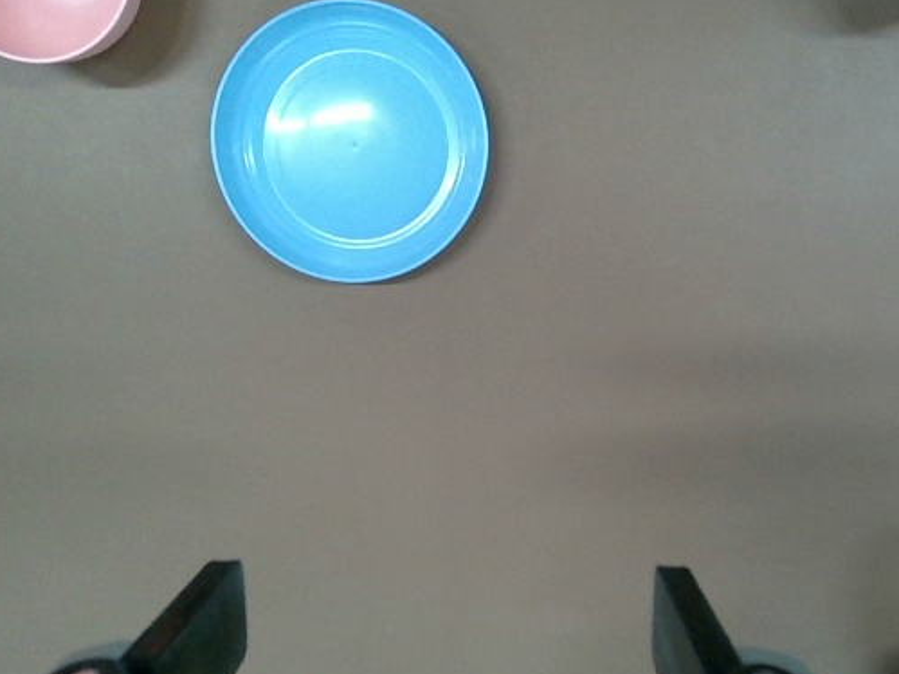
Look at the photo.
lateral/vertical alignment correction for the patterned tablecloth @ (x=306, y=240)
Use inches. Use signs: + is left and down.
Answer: Not in frame.
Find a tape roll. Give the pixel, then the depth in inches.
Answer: Can't see any tape roll.
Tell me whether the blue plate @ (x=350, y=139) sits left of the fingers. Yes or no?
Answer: Yes.
